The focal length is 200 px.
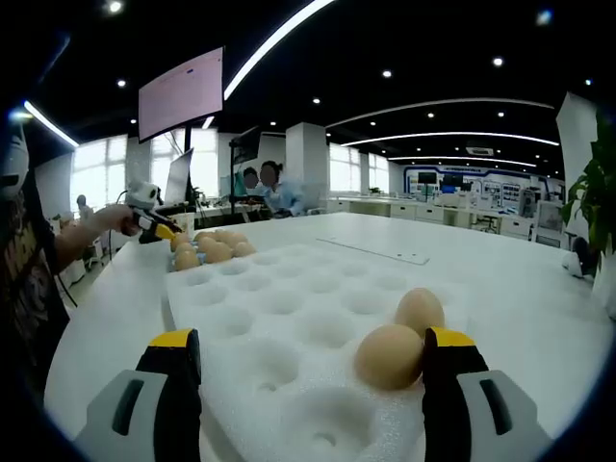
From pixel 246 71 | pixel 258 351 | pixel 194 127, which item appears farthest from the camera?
pixel 194 127

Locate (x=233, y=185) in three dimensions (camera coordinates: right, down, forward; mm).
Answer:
(-767, -527, 1858)

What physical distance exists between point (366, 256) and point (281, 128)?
16.779 ft

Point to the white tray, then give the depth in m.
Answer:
[278,318], 0.153 m

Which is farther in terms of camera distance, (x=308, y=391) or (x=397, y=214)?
(x=397, y=214)

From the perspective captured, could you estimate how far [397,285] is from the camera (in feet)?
0.665

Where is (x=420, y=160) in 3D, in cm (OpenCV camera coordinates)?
(355.6, -256.5, 561.2)

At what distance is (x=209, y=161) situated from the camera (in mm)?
4052

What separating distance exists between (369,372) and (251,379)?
6.4 centimetres

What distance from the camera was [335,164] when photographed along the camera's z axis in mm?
5724

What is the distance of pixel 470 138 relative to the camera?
12.368ft

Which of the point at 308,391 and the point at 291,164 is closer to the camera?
the point at 308,391

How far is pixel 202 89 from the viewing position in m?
0.638

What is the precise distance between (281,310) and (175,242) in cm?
28.2

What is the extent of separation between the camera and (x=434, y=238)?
0.551 metres

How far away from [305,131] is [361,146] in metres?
2.443

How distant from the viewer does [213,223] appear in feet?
7.107

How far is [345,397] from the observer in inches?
3.05
